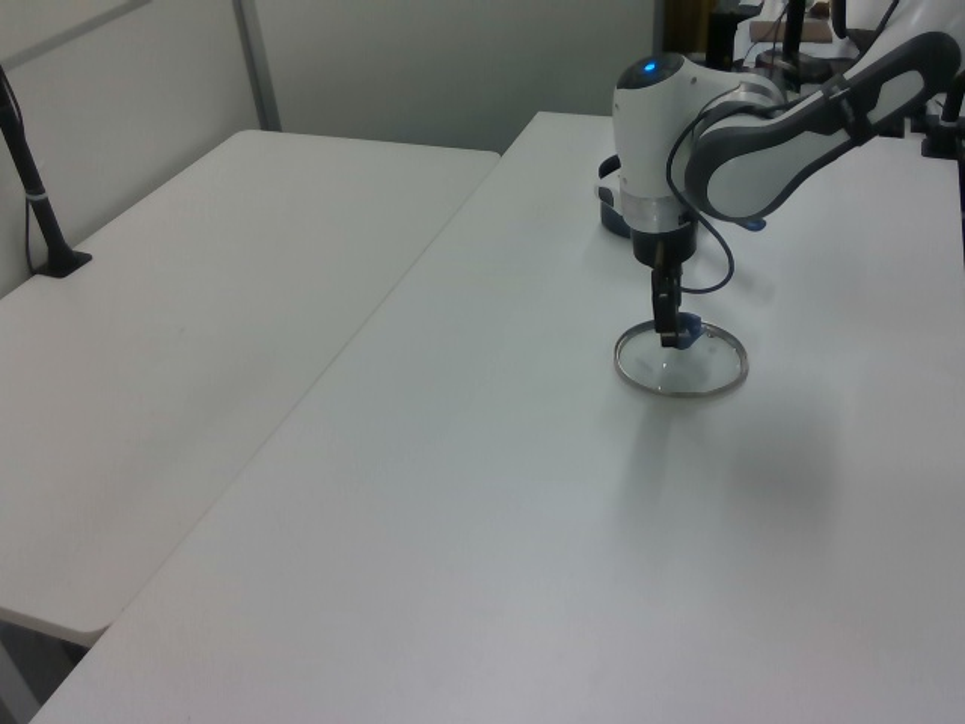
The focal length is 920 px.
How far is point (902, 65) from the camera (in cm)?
80.4
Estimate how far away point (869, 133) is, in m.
0.842
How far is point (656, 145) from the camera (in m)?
0.956
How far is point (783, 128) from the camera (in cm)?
85.1
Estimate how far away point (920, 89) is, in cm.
81.5
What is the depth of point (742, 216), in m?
0.900
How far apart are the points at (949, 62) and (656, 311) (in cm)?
39.6
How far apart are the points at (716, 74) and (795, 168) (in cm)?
14.7
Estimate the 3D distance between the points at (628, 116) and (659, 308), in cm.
23.4
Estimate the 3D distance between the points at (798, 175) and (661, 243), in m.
0.207
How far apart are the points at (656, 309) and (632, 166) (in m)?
0.177
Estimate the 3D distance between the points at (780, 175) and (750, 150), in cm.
3.9
